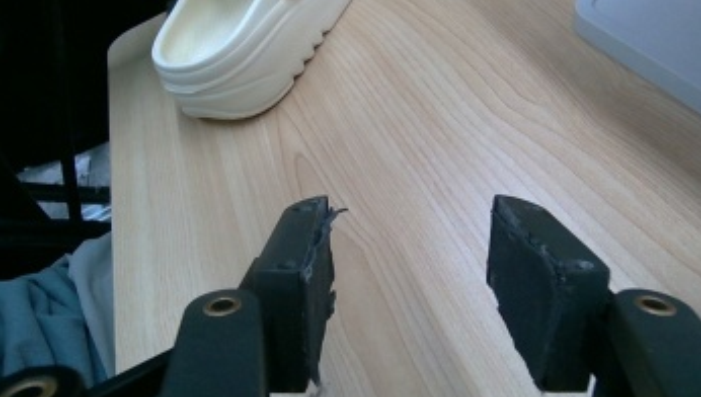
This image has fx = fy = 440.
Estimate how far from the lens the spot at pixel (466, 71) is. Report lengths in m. It's about 0.263 meters away.
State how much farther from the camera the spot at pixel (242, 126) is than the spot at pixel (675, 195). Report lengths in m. Estimated 0.116 meters.
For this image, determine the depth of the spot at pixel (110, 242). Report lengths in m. It's 0.281 meters away.
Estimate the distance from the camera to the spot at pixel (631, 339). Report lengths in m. Roughly 0.060 meters from the viewpoint.
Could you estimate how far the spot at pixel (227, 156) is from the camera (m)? The spot at pixel (227, 156) sits about 0.286 meters away.
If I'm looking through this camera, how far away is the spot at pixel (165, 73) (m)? Maybe 0.281 meters.
